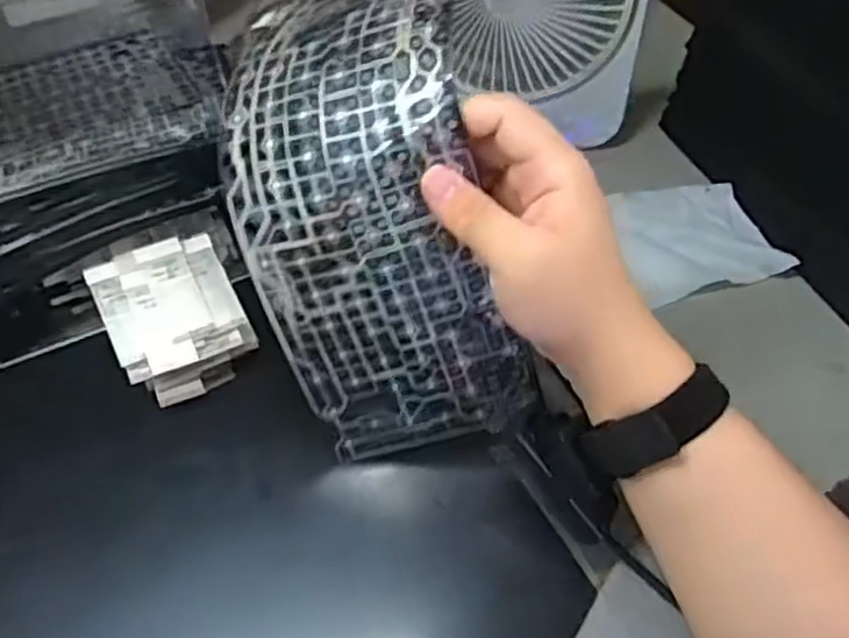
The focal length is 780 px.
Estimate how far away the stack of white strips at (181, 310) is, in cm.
47.4
